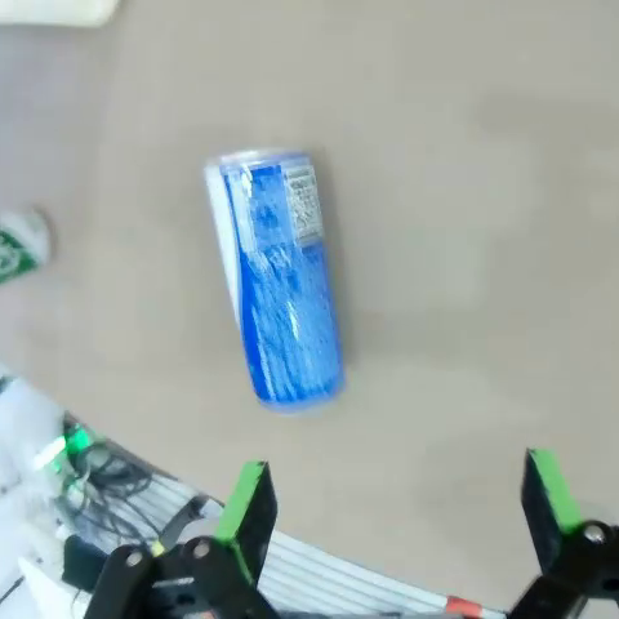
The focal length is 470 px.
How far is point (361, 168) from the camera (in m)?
0.222
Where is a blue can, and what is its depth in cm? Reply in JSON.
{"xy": [262, 190], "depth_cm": 20.1}
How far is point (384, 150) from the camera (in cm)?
21.5
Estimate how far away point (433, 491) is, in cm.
28.7
